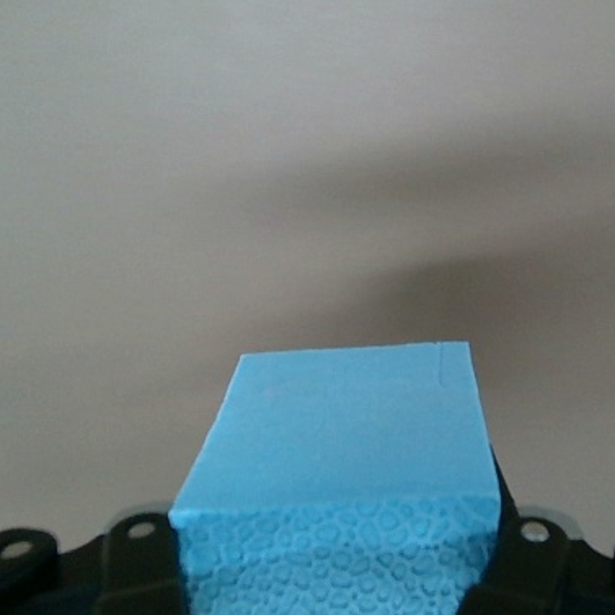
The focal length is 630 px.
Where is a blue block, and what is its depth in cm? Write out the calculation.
Location: (341, 491)
Edges: (186, 478), (496, 478)
Apparent span = 496 - 186 = 310 px
Real span: about 6.3 cm
Depth = focal length * real span / apparent span = 630 * 6.3 / 310 = 12.8 cm
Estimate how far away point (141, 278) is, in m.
0.311
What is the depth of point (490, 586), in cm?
9.2
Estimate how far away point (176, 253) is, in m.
0.308
